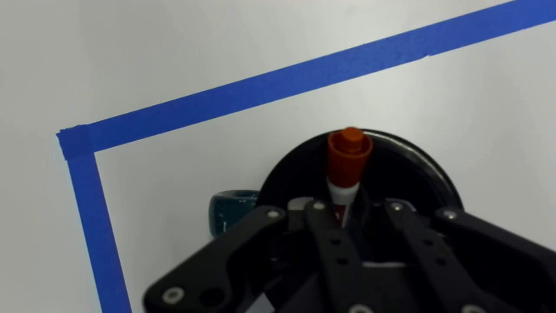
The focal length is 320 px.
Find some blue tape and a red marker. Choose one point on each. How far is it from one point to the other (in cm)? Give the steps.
Blue tape: at (110, 289), depth ~ 24.8 cm
Red marker: at (350, 144), depth ~ 13.5 cm
Gap across the image ~ 19.4 cm
Depth gap = 24.8 - 13.5 = 11.3 cm
Straight-line distance = sqrt(gap across the image**2 + depth gap**2) = sqrt(19.4**2 + 11.3**2) = 22.5 cm
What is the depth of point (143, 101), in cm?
25.5
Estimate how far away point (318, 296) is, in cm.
8.3
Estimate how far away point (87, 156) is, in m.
0.26
